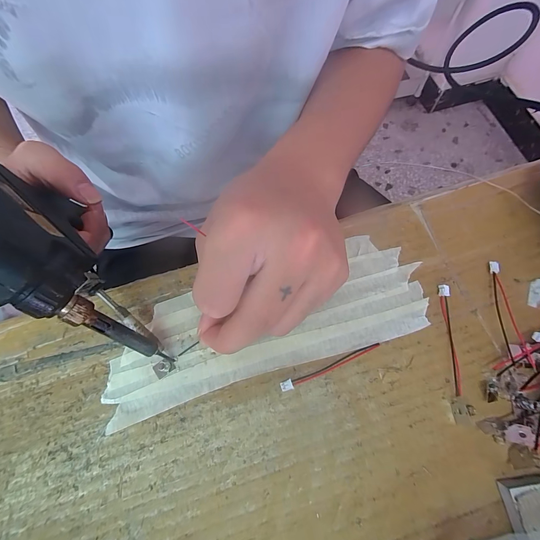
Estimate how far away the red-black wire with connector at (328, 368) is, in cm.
16.5
